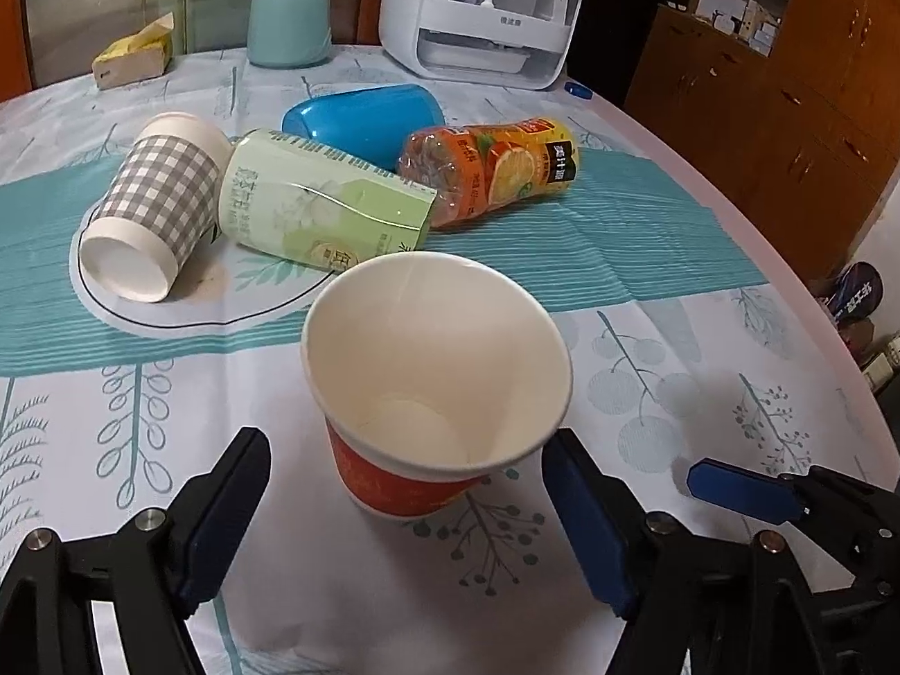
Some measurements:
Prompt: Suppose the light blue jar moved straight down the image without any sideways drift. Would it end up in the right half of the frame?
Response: no

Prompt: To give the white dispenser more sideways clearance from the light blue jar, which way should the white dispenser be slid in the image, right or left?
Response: right

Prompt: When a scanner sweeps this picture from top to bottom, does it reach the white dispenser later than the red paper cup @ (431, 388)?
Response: no

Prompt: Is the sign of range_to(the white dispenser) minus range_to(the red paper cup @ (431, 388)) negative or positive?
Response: positive

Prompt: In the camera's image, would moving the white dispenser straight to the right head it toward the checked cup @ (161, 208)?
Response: no

